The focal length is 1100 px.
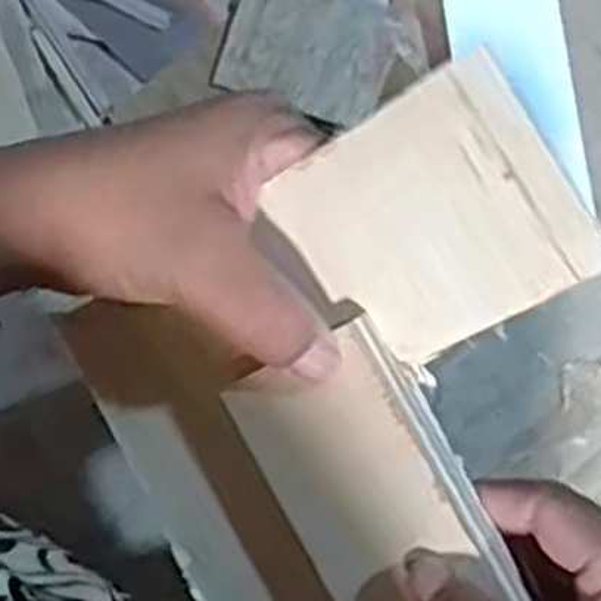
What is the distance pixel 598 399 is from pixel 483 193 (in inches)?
11.34

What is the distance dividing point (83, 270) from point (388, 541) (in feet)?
0.399

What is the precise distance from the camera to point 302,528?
1.147ft

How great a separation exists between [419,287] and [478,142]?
0.155ft

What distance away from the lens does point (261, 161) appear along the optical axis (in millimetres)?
324

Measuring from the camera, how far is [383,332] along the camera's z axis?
0.329 m

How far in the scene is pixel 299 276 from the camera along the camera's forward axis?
0.335 meters

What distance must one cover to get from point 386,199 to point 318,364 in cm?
5.2

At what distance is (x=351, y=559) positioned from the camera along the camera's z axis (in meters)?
0.342

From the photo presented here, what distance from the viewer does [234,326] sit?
12.38 inches

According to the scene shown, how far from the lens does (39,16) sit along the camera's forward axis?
623mm

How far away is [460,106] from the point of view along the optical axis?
297 mm

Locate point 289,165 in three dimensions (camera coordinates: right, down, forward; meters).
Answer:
(-0.003, -0.040, 0.326)

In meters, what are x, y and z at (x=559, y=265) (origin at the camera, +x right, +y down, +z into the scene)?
(0.070, -0.009, 0.298)

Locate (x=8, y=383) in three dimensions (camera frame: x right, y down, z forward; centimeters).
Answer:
(-15.0, 4.2, 56.6)

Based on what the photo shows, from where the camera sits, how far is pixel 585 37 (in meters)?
0.614

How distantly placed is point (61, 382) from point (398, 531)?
0.924 ft
